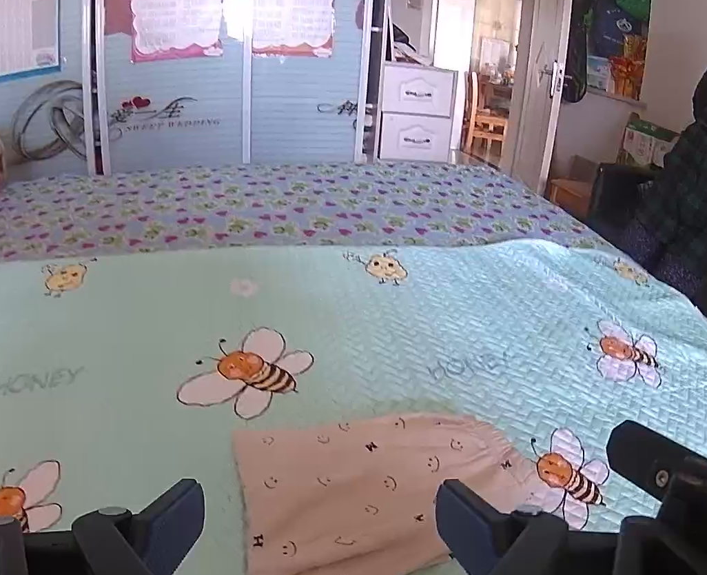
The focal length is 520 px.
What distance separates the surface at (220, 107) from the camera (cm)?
218.4 centimeters
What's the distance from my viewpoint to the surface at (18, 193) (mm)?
1279 millimeters
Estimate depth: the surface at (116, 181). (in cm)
134.4 centimeters
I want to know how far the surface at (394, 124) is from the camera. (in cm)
237.9 centimeters
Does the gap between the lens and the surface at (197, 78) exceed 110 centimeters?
yes
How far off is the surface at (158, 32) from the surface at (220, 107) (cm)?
46.7 centimeters
